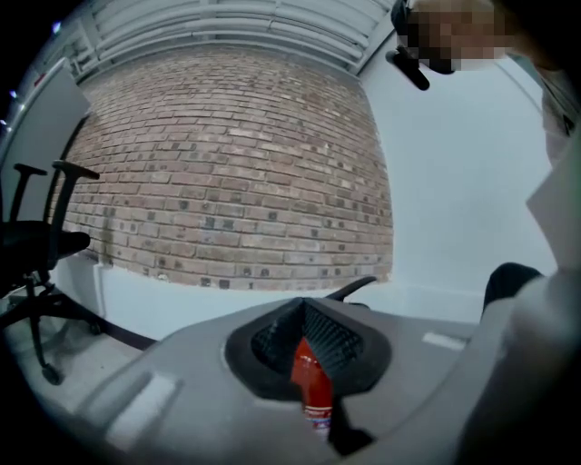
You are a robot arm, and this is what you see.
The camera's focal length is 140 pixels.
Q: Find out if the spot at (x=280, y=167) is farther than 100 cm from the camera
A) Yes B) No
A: B
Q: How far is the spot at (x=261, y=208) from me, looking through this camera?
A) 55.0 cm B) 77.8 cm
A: A
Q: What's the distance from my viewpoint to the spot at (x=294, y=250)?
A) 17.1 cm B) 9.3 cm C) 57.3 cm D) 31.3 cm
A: C
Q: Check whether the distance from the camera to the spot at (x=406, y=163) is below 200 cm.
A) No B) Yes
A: B
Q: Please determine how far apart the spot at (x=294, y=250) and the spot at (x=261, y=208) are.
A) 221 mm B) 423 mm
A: A
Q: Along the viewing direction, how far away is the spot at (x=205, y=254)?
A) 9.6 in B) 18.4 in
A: B
